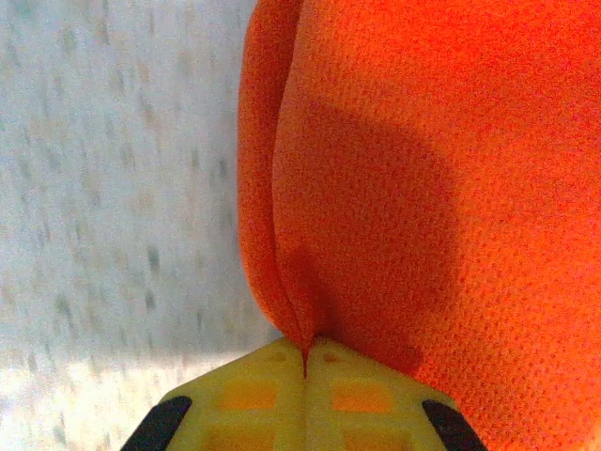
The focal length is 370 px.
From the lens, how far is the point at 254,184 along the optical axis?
90mm

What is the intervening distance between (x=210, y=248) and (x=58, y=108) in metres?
0.050

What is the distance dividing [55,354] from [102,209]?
4.2cm

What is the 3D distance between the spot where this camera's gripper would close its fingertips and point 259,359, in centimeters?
2.0

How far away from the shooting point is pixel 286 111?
0.287ft

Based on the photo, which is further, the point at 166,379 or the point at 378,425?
the point at 166,379

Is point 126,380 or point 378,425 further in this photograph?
point 126,380

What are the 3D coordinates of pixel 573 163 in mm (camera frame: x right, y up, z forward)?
(65, 15, 87)

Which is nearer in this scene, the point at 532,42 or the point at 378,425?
the point at 378,425

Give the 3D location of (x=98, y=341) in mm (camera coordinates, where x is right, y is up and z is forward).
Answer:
(-54, -31, 97)

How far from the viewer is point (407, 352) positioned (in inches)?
3.54

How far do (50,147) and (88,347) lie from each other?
5.3 cm

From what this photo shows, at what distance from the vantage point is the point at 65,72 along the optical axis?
8.8 centimetres

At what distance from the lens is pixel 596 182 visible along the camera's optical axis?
8.6cm

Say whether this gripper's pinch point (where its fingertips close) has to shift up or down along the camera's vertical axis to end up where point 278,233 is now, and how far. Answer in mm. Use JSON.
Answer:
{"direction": "up", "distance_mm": 32}

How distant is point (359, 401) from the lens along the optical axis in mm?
63

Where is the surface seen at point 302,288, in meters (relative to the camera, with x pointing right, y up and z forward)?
(0.001, -0.016, 0.091)

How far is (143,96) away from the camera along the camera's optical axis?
90mm

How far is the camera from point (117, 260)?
3.73 inches

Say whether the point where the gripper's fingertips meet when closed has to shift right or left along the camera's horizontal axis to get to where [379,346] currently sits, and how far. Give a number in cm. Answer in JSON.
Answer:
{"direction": "right", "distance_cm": 1.9}

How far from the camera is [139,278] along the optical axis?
9.6 cm

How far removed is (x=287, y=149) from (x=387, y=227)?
30 mm

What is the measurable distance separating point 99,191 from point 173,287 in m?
0.031

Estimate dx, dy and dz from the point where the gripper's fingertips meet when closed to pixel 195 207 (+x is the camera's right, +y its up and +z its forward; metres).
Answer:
(-0.028, 0.039, 0.001)
